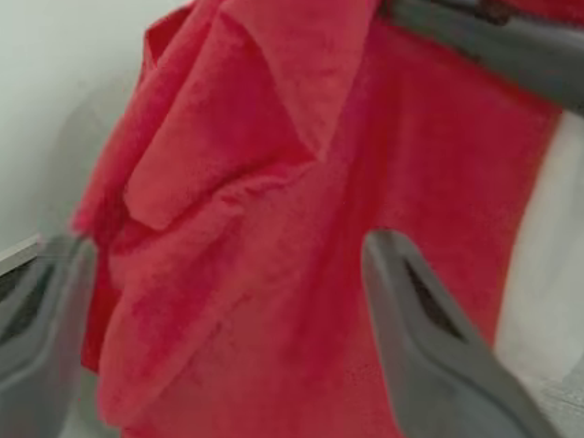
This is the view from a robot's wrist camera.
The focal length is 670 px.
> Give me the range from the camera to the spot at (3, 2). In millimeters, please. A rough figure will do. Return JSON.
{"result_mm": 605}
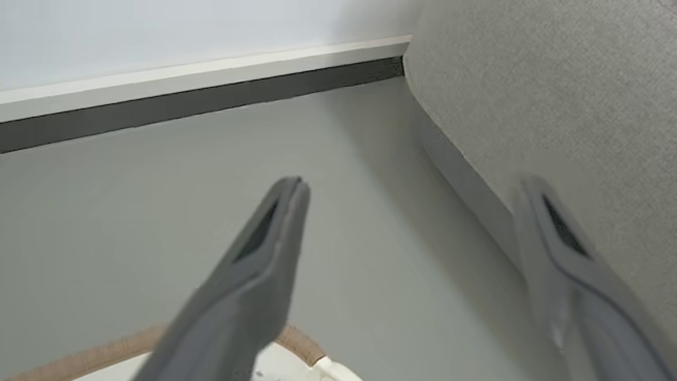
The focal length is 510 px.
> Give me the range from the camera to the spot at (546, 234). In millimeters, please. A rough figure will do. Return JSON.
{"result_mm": 85}
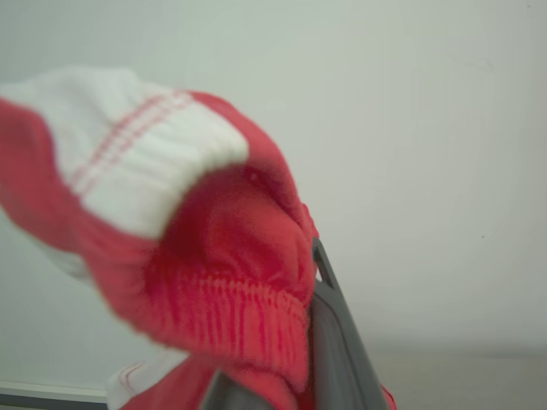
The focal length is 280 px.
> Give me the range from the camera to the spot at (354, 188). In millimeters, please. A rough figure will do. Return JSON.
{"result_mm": 452}
